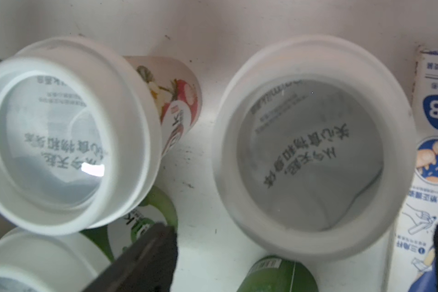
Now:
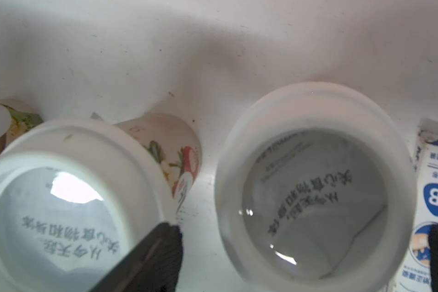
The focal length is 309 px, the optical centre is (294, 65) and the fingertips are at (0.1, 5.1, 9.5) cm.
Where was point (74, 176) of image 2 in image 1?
[61, 85]
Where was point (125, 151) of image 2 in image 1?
[106, 60]
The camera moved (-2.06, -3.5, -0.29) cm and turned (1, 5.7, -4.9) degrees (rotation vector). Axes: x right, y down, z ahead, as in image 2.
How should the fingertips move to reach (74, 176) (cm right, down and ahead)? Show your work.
Same point in image 1: (61, 85)
Lens distortion: small
Corrected for the turn = (61, 85) rotated by (-1, -5.7, 4.9) degrees = (7, 69)
Disparity in y = 69 - 176 = -107 px
Pixels from centre = 69 - 65 = 4 px
Depth = (focal length * move down - pixels from centre * move ahead) / disparity = (309 * (-3.5) - 4 * (-0.29)) / (-107) = (-1081.5 - (-1.16)) / (-107) = -1080.34 / (-107) = 10.1 cm
Right of the camera ≈ -7.2 cm
Down from the camera ≈ 3.4 cm
Offset = (right, down, depth) - fingertips = (-7.2, 3.4, 10.1) - (0.1, 5.1, 9.5) = (-7.3, -1.7, 0.6) cm
If I closed now, would that point be between the fingertips? no
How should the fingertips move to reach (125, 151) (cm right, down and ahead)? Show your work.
Same point in image 1: (106, 60)
Lens distortion: small
Corrected for the turn = (106, 60) rotated by (-1, -5.7, 4.9) degrees = (62, 47)
Disparity in y = 47 - 151 = -104 px
Pixels from centre = 47 - 65 = -18 px
Depth = (focal length * move down - pixels from centre * move ahead) / disparity = (309 * (-3.5) - (-18) * (-0.29)) / (-104) = (-1081.5 - 5.22) / (-104) = -1086.72 / (-104) = 10.4 cm
Right of the camera ≈ -5.6 cm
Down from the camera ≈ 2.7 cm
Offset = (right, down, depth) - fingertips = (-5.6, 2.7, 10.4) - (0.1, 5.1, 9.5) = (-5.7, -2.4, 0.9) cm
If I closed now, would that point be between the fingertips? no
